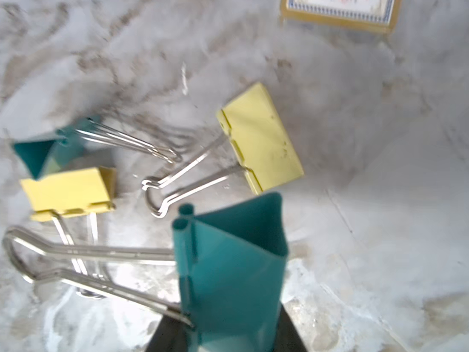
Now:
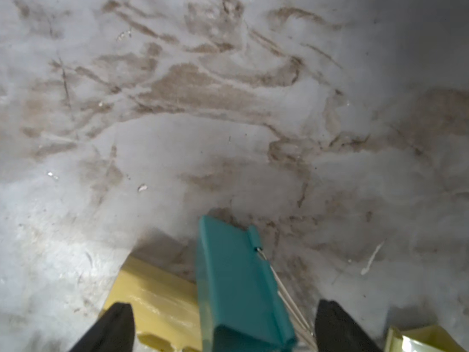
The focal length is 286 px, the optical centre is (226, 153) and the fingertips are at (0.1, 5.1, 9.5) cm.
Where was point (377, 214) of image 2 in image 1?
[168, 50]
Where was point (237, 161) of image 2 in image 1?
[66, 86]
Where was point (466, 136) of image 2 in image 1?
out of view
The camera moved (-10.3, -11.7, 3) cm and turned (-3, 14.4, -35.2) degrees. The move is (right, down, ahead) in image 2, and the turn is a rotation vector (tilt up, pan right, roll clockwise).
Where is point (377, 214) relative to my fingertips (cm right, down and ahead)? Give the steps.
In image 1: (168, 50)
Lens distortion: small
Without the rotation = (168, 50) rotated by (3, -14.4, 35.2) degrees = (174, -11)
Shift in y = -11 - 214 = -225 px
Pixels from centre = -11 - 153 = -164 px
Depth = (focal length * move down - pixels from centre * move ahead) / shift = (286 * (-11.7) - (-164) * 3) / (-225) = (-3346.2 - (-492)) / (-225) = -2854.2 / (-225) = 12.7 cm
Right of the camera: about 6.7 cm
Down from the camera: about 2.5 cm
Offset = (right, down, depth) - fingertips = (6.7, 2.5, 12.7) - (0.1, 5.1, 9.5) = (6.6, -2.6, 3.2) cm
If I closed now, would that point be between the fingertips? no
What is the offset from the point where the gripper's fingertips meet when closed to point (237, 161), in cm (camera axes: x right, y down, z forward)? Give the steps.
In image 1: (66, 86)
Lens distortion: small
Without the rotation = (66, 86) rotated by (3, -14.4, 35.2) degrees = (47, -63)
Shift in y = -63 - 161 = -224 px
Pixels from centre = -63 - 153 = -216 px
Depth = (focal length * move down - pixels from centre * move ahead) / shift = (286 * (-11.7) - (-216) * 3) / (-224) = (-3346.2 - (-648)) / (-224) = -2698.2 / (-224) = 12.0 cm
Right of the camera = (x - centre x) * depth / focal length = (237 - 226) * 12.0 / 286 = 0.5 cm
Down from the camera = (y - centre y) * depth / focal length = (161 - 153) * 12.0 / 286 = 0.3 cm
Offset = (right, down, depth) - fingertips = (0.5, 0.3, 12.0) - (0.1, 5.1, 9.5) = (0.4, -4.8, 2.5) cm
If I closed now, would that point be between the fingertips? no
